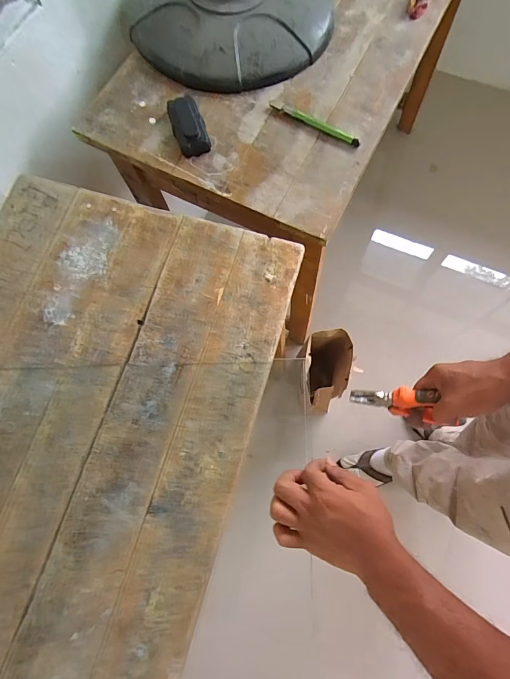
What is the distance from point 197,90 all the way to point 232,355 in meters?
0.498

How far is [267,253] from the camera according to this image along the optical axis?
56.9 centimetres

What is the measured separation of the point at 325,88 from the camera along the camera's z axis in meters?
0.688

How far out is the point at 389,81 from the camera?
700mm

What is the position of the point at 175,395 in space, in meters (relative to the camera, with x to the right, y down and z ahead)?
(-0.104, 0.079, 0.512)

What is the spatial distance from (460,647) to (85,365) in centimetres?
52.2

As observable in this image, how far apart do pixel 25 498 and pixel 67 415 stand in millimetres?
110

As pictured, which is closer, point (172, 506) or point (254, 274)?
point (172, 506)

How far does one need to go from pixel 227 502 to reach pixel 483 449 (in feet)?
2.402

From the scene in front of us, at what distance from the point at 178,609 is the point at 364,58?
0.953 metres

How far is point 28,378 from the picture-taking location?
536 millimetres

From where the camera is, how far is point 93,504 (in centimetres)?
48.0

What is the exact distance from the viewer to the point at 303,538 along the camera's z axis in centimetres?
38.9

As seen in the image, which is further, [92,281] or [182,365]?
[92,281]

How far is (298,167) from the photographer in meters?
0.637

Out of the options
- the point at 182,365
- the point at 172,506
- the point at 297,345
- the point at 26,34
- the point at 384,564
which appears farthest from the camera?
the point at 297,345

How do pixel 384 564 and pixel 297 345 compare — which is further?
pixel 297 345

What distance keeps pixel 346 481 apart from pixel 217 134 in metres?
0.600

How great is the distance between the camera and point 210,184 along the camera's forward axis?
635mm

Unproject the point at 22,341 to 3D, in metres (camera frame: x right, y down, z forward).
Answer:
(-0.320, 0.006, 0.556)

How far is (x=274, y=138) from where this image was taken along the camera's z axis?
658mm

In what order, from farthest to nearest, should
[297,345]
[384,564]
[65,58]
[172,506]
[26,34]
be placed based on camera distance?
[297,345], [65,58], [26,34], [172,506], [384,564]

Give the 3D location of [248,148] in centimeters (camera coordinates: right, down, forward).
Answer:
(-0.6, -32.5, 65.1)
